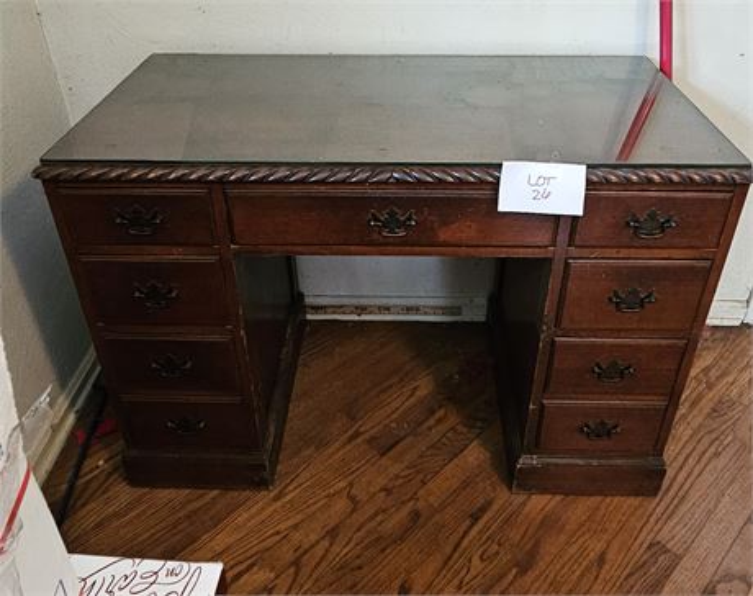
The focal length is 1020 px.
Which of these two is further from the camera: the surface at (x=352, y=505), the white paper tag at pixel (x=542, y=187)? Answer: The surface at (x=352, y=505) is further away.
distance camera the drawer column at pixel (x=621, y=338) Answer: 176.9 centimeters, roughly.
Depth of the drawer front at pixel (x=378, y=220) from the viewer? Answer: Its depth is about 165.0 centimeters.
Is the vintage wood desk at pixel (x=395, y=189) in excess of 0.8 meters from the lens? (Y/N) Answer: Y
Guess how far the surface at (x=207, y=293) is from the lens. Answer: Around 174.1 centimeters.
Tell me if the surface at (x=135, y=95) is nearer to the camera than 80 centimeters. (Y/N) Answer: N
